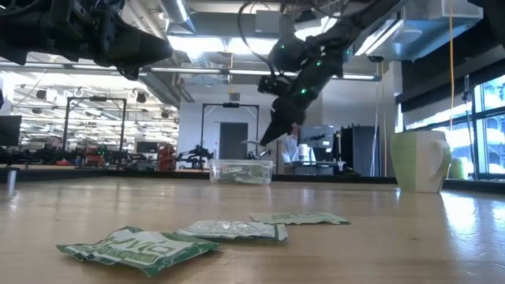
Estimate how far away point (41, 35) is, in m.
0.33
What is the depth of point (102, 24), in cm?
31.1
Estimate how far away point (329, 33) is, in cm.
47.6
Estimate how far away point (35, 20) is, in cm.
32.4
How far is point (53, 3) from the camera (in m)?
0.26
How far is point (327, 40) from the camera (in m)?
0.48
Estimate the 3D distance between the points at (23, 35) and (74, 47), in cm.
6.3
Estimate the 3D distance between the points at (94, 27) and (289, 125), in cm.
34.1
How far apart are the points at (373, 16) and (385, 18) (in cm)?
3.2
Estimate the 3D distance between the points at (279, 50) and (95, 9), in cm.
32.8
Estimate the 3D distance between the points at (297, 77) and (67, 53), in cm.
37.6
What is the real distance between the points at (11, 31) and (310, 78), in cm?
45.0
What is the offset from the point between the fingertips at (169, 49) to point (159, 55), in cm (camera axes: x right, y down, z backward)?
-1.6, 0.6, -0.8
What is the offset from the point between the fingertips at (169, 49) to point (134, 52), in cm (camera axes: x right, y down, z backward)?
-3.7, 1.3, 2.4
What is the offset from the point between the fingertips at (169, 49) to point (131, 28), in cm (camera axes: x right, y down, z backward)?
-4.0, -1.7, 2.7
